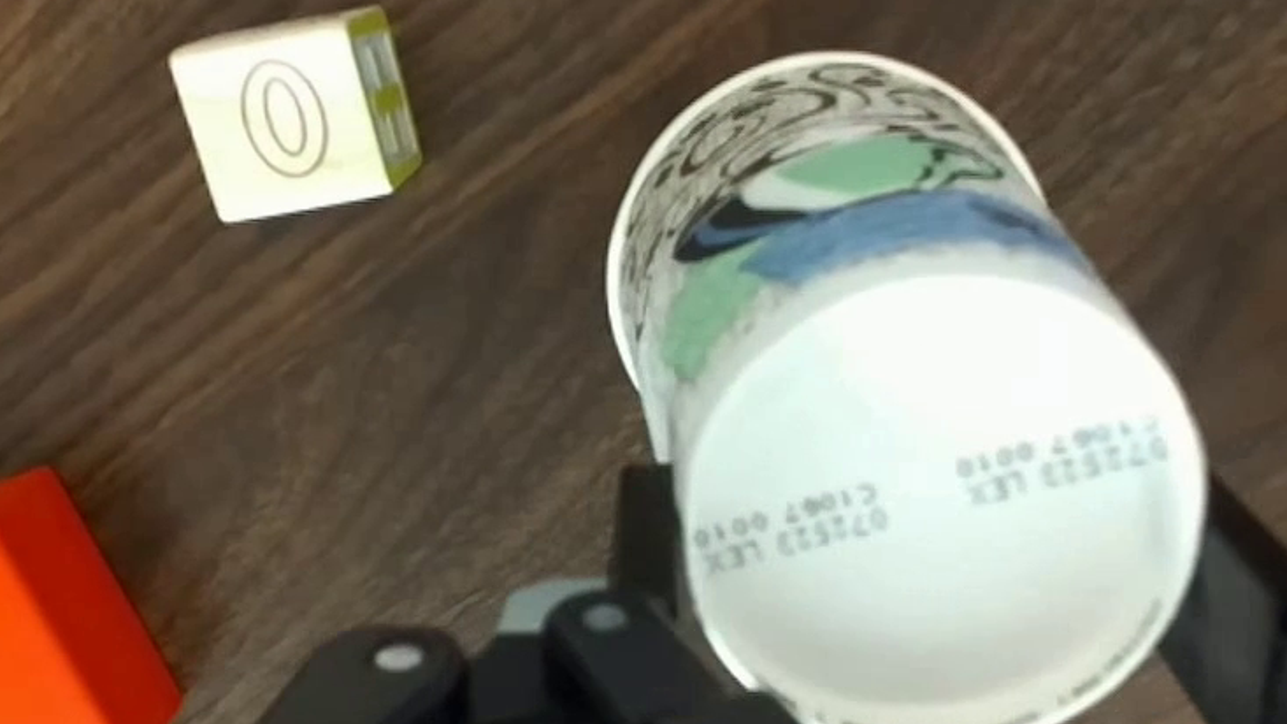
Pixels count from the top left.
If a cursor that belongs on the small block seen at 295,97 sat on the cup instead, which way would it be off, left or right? right
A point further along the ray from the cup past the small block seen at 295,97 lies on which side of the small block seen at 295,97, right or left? left
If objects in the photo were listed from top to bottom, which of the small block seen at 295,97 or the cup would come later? the cup
